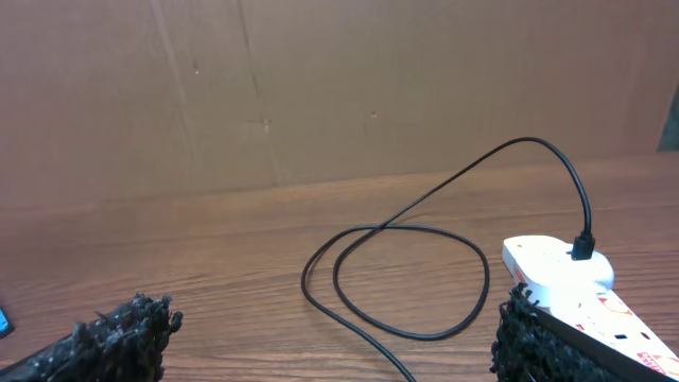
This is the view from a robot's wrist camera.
**Which sits in front relative to the camera, the surface at 656,319 or the surface at 627,220?**
Pretty sure it's the surface at 656,319.

**Need depth of the surface at 505,356 from the camera.**
Roughly 93 millimeters.

**Checking: how far is the surface at 505,356 from the surface at 197,38?**
roughly 620 millimeters

**How far is the surface at 208,57 from where the picture was taken?**
The surface at 208,57 sits about 576 millimeters away.

**How far is the surface at 588,304 from the surface at 208,57?**
Looks like 606 millimeters.

